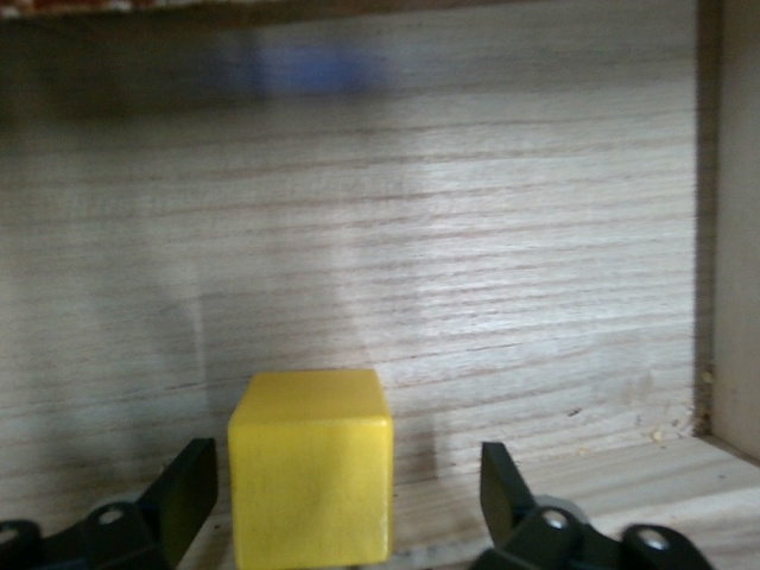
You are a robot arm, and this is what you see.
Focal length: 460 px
Prompt: How far should the fingers shift up or down, in the wrist frame, to be in line with the yellow block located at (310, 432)? Round it.
Response: 2 centimetres up

Prompt: Need the left-right offset of the yellow block wrt the fingertips. Round it.
Response: 1 centimetre left

